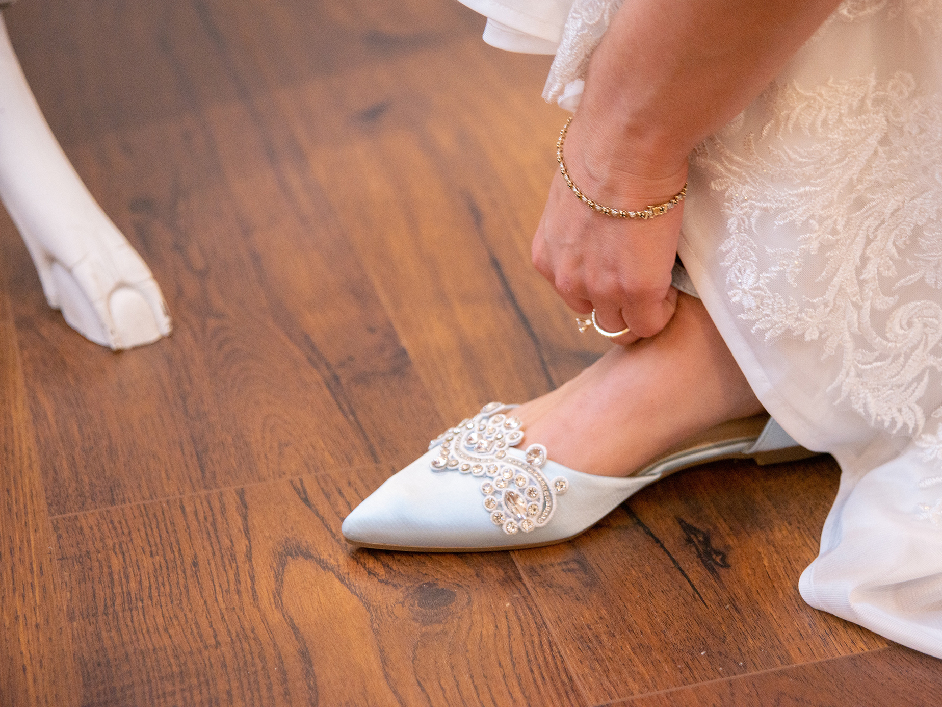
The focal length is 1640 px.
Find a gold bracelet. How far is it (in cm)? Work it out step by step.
Position in the image: (602, 207)
Edges: (558, 162), (661, 215)
Apparent span = √((661 - 558)² + (215 - 162)²) = 116 px
True span ≈ 5.6 cm
Depth = focal length · true span / apparent span = 1640 · 5.6 / 116 = 79.2 cm
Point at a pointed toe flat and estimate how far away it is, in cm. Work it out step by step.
Position in the image: (524, 486)
Edges: (344, 521), (811, 452)
Apparent span = √((811 - 344)² + (521 - 452)²) = 472 px
True span ≈ 24.8 cm
Depth = focal length · true span / apparent span = 1640 · 24.8 / 472 = 86.2 cm
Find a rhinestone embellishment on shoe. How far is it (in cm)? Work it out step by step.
Position in the image: (501, 469)
Edges: (459, 423), (548, 521)
Apparent span = √((548 - 459)² + (521 - 423)²) = 132 px
True span ≈ 7.0 cm
Depth = focal length · true span / apparent span = 1640 · 7.0 / 132 = 87.0 cm
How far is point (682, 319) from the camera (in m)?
0.873
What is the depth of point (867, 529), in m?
0.841
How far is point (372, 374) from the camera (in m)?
0.989
